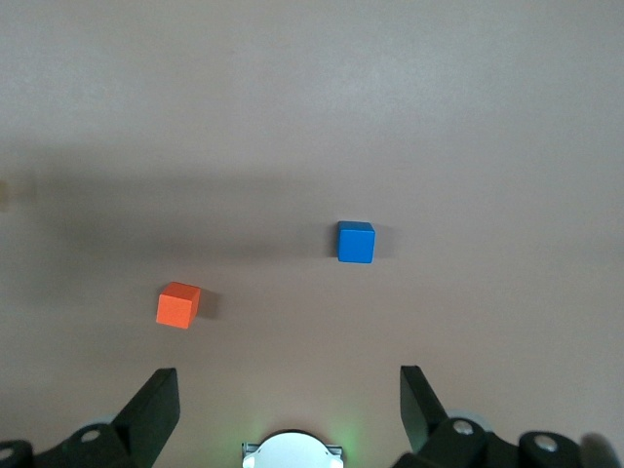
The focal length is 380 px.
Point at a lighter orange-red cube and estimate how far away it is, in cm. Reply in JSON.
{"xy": [177, 303], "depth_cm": 56.7}
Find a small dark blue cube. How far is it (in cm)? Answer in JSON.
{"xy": [357, 242], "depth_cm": 53.5}
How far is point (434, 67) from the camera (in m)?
0.514
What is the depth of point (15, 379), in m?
0.663
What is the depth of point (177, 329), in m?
0.632
